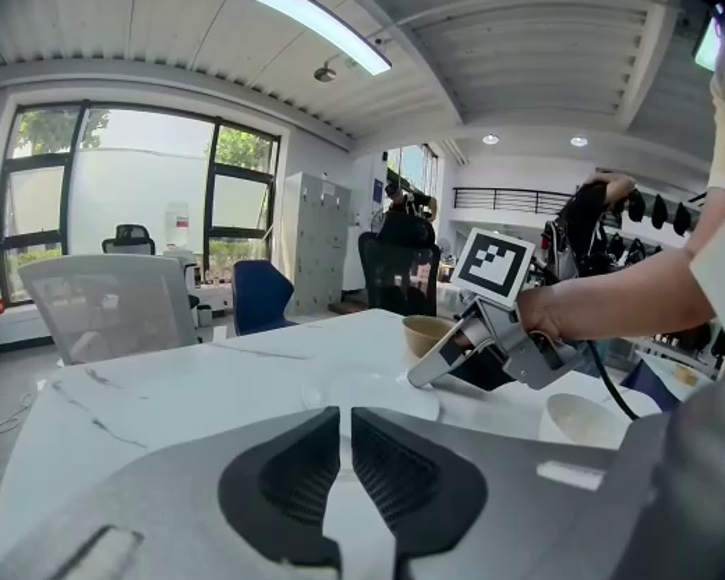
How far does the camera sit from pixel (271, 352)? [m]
0.29
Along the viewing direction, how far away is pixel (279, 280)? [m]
1.24
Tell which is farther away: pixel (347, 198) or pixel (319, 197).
pixel (347, 198)
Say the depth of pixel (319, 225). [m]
2.72
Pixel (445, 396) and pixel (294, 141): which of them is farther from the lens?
pixel (294, 141)
